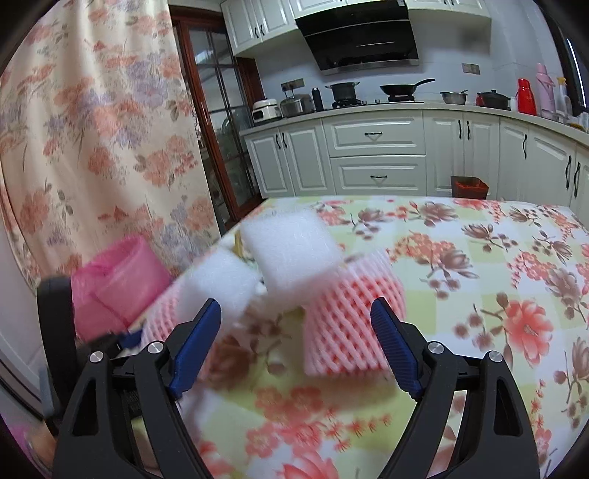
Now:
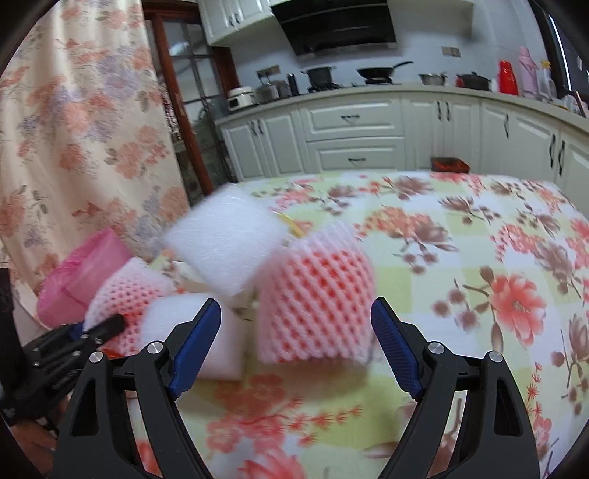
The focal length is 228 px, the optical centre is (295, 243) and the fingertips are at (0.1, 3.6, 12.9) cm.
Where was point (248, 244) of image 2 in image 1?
[303, 263]
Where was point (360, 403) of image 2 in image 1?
[389, 412]
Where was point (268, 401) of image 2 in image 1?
[308, 411]
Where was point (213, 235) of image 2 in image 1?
[275, 252]
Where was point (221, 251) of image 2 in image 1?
[280, 267]
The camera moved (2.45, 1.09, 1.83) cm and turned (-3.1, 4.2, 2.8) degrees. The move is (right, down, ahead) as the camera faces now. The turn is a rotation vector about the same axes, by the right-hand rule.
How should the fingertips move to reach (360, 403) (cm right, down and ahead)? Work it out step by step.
In image 1: (389, 412)
Lens distortion: too large to triangulate
Depth ~ 12.1 cm
Right of the camera ~ 4.4 cm
Down from the camera ~ 10.8 cm
Offset = (right, down, depth) - fingertips = (4.4, 10.8, 12.1) - (0.1, 3.6, 12.9) = (4.3, 7.2, -0.8) cm
Between the fingers? no
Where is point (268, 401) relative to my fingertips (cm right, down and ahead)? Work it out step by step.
In image 1: (308, 411)
Lens distortion: too large to triangulate
Depth ~ 13.5 cm
Right of the camera ~ -2.0 cm
Down from the camera ~ 11.5 cm
Offset = (right, down, depth) - fingertips = (-2.0, 11.5, 13.5) - (0.1, 3.6, 12.9) = (-2.1, 7.9, 0.6) cm
Between the fingers? no
